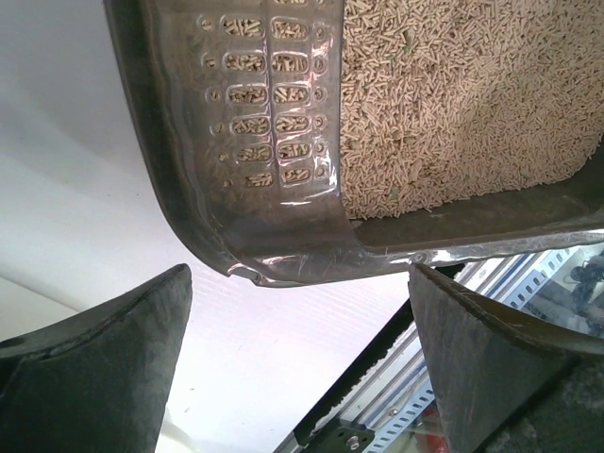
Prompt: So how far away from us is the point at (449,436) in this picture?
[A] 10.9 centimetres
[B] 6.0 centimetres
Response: A

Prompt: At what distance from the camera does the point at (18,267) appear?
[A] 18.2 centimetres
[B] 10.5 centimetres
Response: A

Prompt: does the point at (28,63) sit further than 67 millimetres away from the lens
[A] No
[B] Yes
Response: B

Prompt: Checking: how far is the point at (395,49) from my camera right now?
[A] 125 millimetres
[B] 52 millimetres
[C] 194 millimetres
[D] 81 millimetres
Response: C

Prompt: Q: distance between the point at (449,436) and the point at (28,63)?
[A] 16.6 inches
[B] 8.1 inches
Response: B

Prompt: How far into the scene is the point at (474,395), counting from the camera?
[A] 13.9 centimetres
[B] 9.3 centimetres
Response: B

